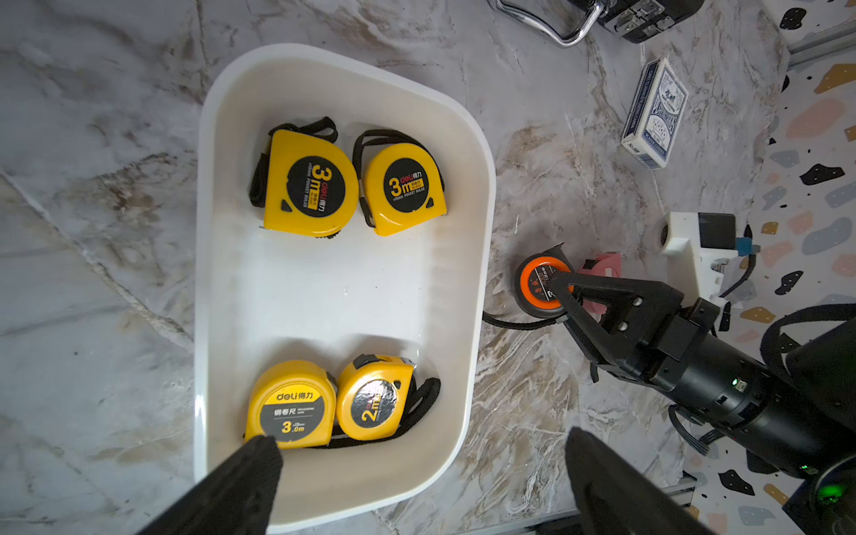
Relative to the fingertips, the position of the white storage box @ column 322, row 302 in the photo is higher.
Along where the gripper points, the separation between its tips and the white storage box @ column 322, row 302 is 0.129 m.
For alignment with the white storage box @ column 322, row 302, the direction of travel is left.
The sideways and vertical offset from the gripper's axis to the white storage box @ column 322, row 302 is 0.075 m left and 0.027 m down.
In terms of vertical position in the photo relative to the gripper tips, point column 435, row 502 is further down.
